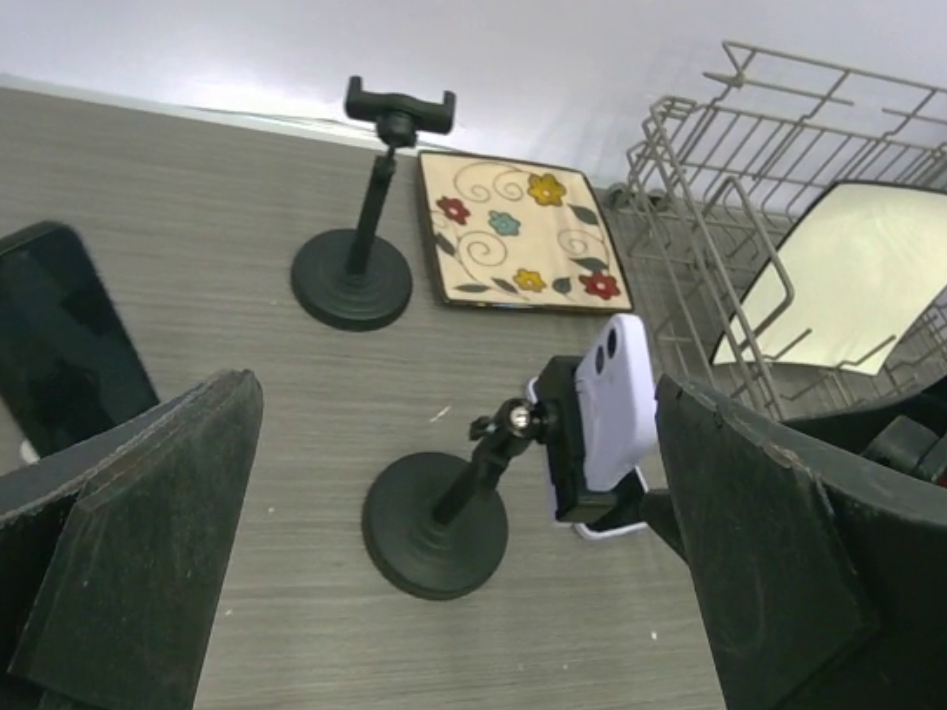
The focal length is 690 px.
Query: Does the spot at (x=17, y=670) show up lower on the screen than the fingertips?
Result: yes
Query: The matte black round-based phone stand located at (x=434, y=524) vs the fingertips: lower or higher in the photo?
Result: lower
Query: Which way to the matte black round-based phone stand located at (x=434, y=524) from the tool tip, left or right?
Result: left
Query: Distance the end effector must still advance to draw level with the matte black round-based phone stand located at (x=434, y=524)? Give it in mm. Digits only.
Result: 115
